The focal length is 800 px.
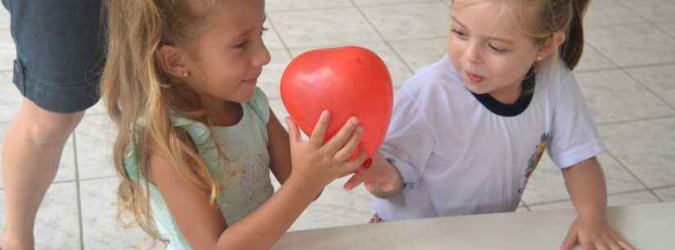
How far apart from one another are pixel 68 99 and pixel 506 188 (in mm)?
818

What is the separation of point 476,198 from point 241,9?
532mm

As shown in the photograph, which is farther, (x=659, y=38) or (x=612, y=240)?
(x=659, y=38)

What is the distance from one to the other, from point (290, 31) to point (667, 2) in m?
1.84

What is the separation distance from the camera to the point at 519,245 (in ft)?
3.39

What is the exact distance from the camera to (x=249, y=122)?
118cm

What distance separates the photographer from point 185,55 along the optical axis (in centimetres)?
104

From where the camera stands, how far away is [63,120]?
5.15 ft

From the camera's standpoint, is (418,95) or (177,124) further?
(418,95)

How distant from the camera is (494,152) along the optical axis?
1.27 metres

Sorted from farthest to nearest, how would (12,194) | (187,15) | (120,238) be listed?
1. (120,238)
2. (12,194)
3. (187,15)

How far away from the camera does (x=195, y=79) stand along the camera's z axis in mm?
1064

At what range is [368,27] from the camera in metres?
3.38

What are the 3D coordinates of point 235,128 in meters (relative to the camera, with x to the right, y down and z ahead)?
(-0.15, 0.00, 1.15)

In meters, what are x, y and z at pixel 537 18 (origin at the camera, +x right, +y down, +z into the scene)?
(0.29, -0.15, 1.15)

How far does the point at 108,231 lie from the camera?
6.88ft

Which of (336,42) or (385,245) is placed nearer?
(385,245)

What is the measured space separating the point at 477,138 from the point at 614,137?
1.55 m

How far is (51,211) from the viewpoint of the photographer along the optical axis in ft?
7.10

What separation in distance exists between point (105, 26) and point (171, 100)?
42 cm

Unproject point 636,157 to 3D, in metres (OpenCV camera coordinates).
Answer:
(0.95, 0.10, 2.54)

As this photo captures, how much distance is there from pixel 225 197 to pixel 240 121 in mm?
111

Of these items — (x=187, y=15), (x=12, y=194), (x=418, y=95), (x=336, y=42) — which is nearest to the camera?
(x=187, y=15)
